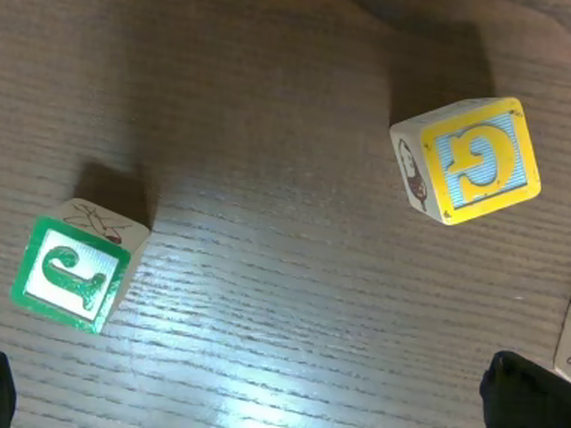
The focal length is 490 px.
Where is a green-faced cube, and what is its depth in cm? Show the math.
Location: (84, 250)
Endpoints: (55, 318), (102, 208)
Span in pixels = √((102 − 55)² + (318 − 208)²) = 120 px
Real span ≈ 3.8 cm
Depth = focal length × real span / span in pixels = 490 × 3.8 / 120 = 15.5 cm
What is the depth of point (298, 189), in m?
0.171
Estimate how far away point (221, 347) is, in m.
0.182
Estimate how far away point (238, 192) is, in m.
0.172
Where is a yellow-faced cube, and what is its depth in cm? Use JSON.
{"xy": [462, 144], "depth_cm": 13.8}
